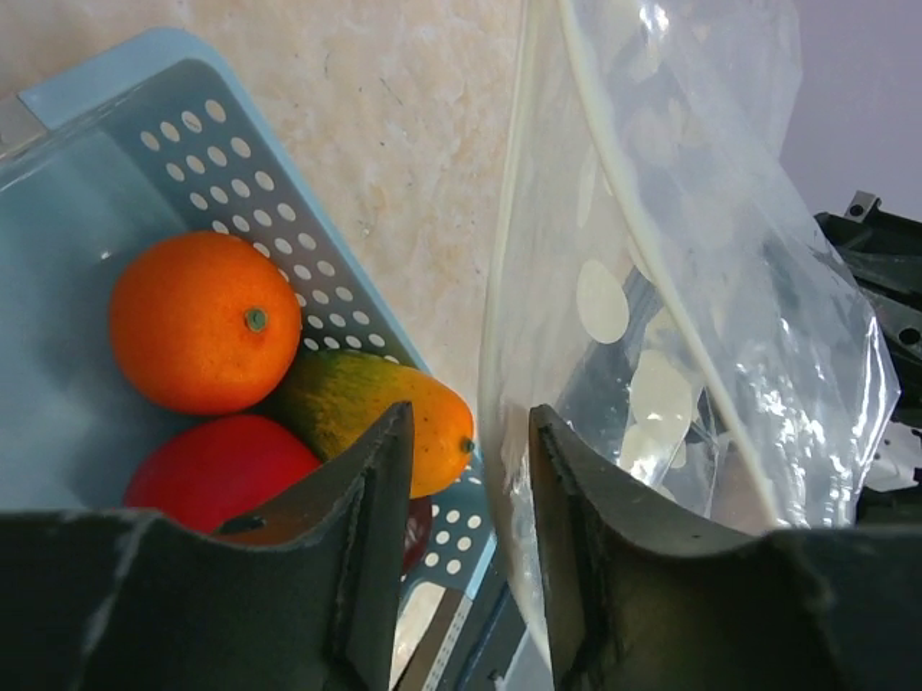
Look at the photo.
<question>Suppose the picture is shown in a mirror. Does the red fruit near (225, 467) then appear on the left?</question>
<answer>no</answer>
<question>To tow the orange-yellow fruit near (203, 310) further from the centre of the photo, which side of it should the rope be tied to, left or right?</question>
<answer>left</answer>
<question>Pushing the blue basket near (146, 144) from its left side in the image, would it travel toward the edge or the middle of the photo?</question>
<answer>the middle</answer>
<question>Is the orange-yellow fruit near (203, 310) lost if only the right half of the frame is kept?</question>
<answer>yes</answer>
